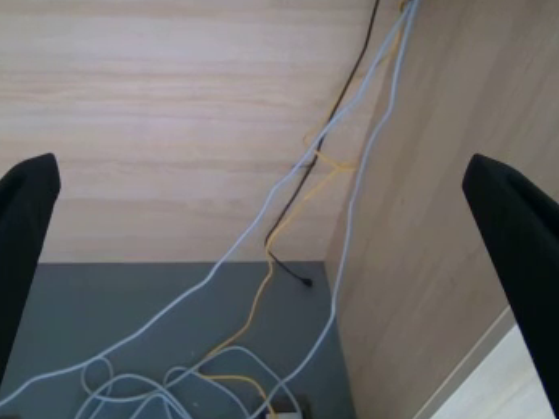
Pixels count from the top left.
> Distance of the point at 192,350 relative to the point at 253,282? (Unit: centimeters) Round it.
~20 cm.
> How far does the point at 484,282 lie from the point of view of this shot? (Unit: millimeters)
~660 mm.
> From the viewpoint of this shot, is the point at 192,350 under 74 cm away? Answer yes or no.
No.
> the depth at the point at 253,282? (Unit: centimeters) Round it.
~120 cm.
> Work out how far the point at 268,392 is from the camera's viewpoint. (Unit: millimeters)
~1066 mm.
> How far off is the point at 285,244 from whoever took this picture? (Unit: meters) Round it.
~1.21 m.
